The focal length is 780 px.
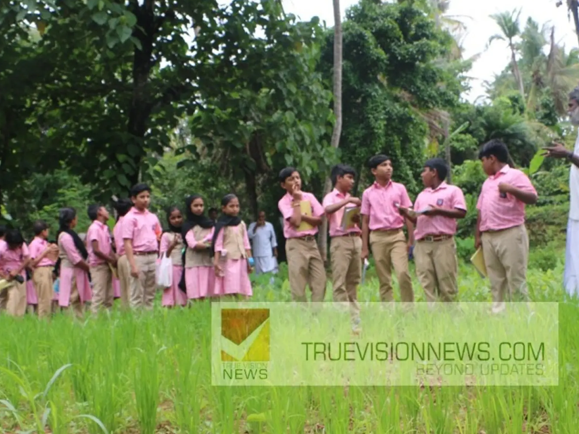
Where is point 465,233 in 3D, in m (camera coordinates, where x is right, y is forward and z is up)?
(5.13, 22.76, -0.48)

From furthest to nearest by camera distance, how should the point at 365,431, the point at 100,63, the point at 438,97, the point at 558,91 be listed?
the point at 558,91
the point at 438,97
the point at 100,63
the point at 365,431

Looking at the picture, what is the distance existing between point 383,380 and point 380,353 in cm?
86

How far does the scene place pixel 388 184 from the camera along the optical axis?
6.62 metres

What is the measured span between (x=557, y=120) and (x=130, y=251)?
84.6 ft

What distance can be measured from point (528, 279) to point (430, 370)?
16.7 feet

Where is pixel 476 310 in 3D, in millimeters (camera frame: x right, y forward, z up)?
(1258, 5249, -631)

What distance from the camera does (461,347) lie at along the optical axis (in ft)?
13.0

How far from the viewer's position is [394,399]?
3.13 meters

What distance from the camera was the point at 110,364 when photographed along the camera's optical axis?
359 centimetres

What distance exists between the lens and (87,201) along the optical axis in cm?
1519

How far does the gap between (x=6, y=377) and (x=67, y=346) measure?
36 centimetres

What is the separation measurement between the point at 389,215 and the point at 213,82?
3647 millimetres

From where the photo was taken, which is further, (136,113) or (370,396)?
(136,113)

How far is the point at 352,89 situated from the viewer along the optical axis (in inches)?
758

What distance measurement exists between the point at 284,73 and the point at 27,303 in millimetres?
4481

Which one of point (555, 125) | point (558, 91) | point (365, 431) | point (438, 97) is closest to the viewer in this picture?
point (365, 431)

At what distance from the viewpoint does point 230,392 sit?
3.15 meters

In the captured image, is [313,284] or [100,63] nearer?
[313,284]

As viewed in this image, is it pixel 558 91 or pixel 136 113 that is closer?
pixel 136 113

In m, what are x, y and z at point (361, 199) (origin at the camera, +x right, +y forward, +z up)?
(0.63, 6.76, 0.15)

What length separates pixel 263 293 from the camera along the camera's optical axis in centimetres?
844

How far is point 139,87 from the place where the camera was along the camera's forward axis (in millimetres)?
9393
